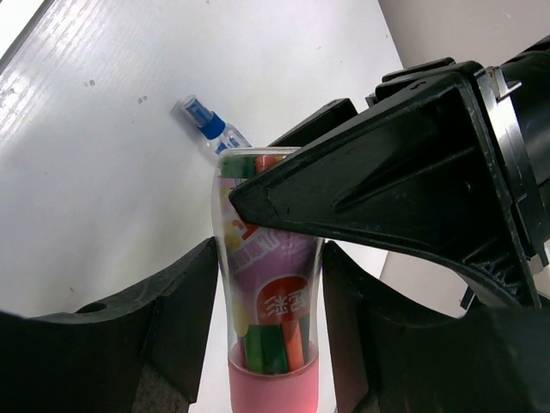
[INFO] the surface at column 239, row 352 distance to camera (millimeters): 144
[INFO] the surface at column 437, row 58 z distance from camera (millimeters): 685
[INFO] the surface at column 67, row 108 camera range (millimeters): 243
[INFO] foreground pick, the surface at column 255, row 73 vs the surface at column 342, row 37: surface at column 255, row 73
